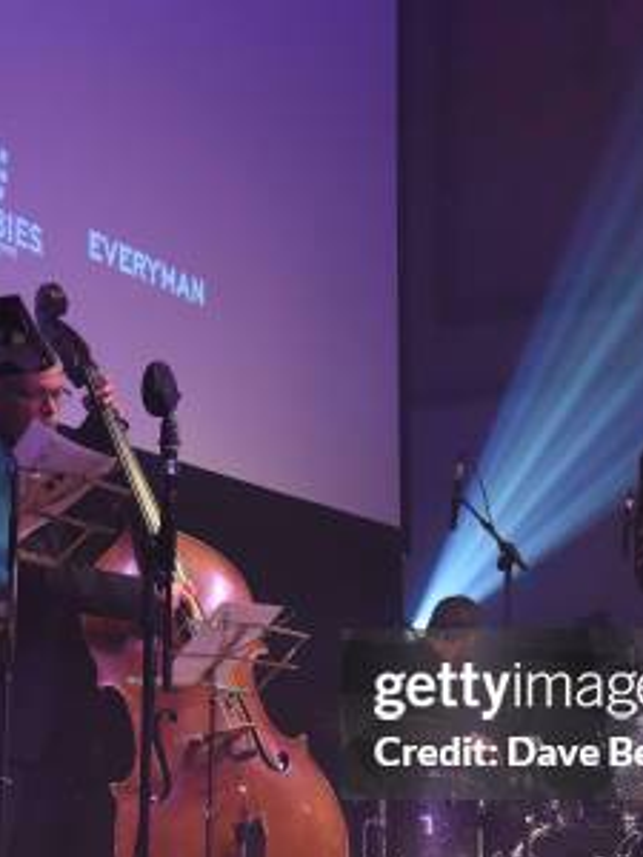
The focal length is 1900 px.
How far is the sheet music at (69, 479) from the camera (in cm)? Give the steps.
Endpoints: (36, 422), (35, 531)
Physical size ~ 26.7 cm
Apparent size = sqrt((36 - 35)**2 + (531 - 422)**2) = 109 px
Distance = focal length * physical size / apparent size = 1900 * 26.7 / 109 = 465.4 cm
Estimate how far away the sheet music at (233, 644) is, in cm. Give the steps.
Endpoints: (170, 672), (282, 607)
Physical size ~ 36.3 cm
Apparent size = sqrt((282 - 170)**2 + (672 - 607)**2) = 129 px
Distance = focal length * physical size / apparent size = 1900 * 36.3 / 129 = 534.7 cm
